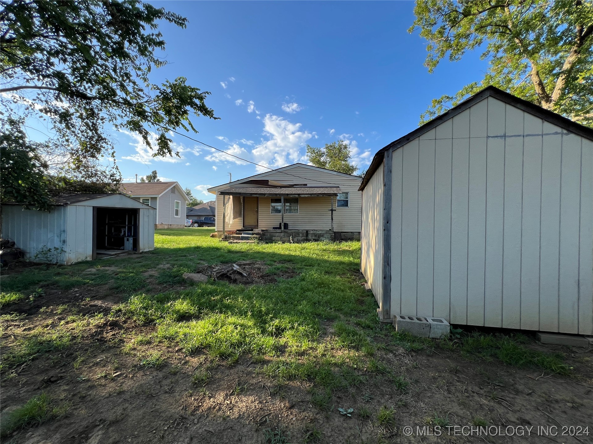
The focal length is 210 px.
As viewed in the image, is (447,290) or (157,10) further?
(157,10)

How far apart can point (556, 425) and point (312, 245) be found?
8.90 metres

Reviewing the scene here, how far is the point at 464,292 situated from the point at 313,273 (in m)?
3.32

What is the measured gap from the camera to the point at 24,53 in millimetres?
4949

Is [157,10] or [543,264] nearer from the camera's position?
[543,264]

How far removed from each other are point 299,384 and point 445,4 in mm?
15401

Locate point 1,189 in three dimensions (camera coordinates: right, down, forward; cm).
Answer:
(-802, -89, 569)

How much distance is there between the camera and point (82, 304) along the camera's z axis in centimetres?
373

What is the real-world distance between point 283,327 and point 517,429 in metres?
2.38

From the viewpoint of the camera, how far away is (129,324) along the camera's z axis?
124 inches

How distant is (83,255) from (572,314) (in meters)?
11.5

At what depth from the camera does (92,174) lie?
983cm

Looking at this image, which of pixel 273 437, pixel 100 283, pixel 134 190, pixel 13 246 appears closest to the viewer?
pixel 273 437

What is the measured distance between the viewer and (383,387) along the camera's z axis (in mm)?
2053

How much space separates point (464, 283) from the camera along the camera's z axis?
2.96m

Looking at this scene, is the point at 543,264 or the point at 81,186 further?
the point at 81,186

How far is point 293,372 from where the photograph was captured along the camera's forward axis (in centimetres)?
217

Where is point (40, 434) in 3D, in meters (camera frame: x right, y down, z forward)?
(-1.89, 1.57, 1.54)

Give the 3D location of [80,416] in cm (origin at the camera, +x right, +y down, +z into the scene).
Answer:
(-175, 157, 169)

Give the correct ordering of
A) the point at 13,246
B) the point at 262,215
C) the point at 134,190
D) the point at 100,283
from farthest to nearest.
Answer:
the point at 134,190, the point at 262,215, the point at 13,246, the point at 100,283

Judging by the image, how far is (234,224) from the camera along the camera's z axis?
14172mm

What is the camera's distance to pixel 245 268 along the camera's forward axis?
6082mm

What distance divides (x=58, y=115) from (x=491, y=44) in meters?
17.1
